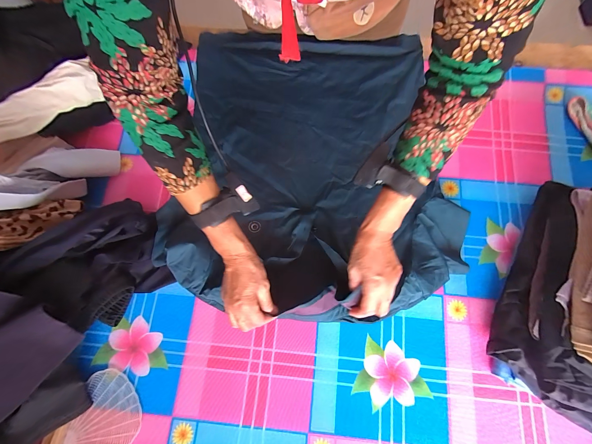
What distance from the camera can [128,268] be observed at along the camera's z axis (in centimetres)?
49.4

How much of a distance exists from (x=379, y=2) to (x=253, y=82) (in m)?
0.29

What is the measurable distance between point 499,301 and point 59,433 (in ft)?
2.60

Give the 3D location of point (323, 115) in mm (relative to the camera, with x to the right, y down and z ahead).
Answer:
(64, -247, 596)

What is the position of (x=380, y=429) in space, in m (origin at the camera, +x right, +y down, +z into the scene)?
(0.144, 0.355, 0.439)

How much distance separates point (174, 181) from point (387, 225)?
0.30 metres

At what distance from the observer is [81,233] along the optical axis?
0.41 meters

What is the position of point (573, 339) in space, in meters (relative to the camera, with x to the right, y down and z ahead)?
(0.381, 0.161, 0.352)

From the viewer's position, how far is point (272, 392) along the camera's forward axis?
45.8cm

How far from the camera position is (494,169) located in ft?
1.83

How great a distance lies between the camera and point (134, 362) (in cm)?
46.9

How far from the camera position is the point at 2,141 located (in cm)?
50.0

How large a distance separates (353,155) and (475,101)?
28.0 centimetres

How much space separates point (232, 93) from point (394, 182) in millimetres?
447

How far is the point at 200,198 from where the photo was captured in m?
0.35

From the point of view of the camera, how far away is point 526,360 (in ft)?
1.35

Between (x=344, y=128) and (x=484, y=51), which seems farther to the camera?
(x=344, y=128)

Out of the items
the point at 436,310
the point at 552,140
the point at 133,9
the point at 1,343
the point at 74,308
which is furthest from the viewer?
the point at 552,140

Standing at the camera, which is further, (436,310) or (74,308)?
(436,310)

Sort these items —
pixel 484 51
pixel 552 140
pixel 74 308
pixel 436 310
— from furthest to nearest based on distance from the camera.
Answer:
pixel 552 140 > pixel 436 310 > pixel 74 308 > pixel 484 51

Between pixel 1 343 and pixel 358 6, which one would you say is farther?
pixel 358 6

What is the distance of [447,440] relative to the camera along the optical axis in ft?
1.42

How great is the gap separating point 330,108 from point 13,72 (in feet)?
2.09
